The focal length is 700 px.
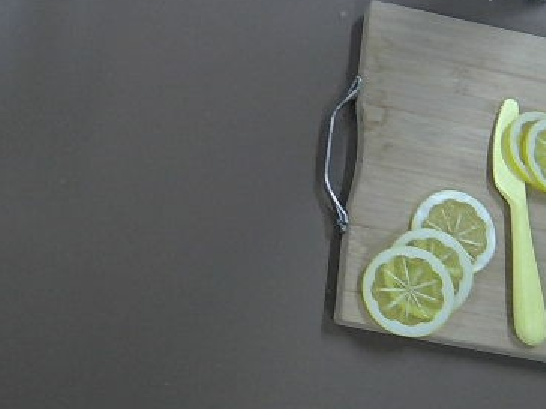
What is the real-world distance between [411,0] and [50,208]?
0.317m

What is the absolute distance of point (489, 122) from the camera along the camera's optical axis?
51.1 cm

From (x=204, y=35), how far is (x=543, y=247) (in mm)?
282

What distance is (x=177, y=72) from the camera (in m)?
0.497

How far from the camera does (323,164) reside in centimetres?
49.6

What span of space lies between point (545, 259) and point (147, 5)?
0.334 m

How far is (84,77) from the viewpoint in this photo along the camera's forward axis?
1.585ft

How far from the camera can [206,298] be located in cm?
45.2

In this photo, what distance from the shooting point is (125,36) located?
498 mm

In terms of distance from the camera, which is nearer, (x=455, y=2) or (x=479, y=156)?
(x=479, y=156)

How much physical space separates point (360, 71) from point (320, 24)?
0.170ft

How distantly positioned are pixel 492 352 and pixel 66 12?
0.380 meters

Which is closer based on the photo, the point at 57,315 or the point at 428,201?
the point at 57,315

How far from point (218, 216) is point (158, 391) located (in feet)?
0.396

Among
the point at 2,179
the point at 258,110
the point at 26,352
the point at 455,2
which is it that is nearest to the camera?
the point at 26,352

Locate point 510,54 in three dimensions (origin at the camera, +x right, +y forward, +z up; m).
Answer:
(0.177, 0.532, 0.112)

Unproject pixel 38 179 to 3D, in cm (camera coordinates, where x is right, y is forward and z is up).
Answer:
(-15.5, 45.5, 1.7)

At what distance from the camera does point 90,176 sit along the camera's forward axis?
46.3 cm

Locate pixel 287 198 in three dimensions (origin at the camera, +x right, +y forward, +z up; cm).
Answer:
(1.0, 48.3, 0.4)

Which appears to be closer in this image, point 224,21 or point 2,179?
point 2,179

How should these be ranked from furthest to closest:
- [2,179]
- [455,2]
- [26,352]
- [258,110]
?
[455,2]
[258,110]
[2,179]
[26,352]

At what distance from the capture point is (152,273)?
17.73 inches

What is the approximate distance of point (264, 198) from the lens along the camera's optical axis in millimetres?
480
